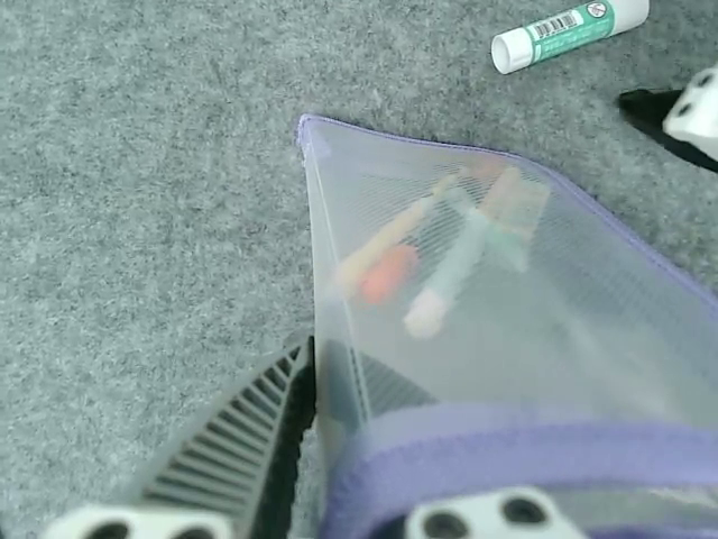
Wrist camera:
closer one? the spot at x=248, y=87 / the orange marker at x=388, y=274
The orange marker at x=388, y=274.
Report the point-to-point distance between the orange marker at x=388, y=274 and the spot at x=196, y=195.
12.5 centimeters.
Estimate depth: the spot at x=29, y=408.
24.9 centimeters.
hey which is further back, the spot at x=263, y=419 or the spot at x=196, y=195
The spot at x=196, y=195.
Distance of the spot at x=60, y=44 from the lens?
26.5 centimeters.
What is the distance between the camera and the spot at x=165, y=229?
26.0 centimeters.
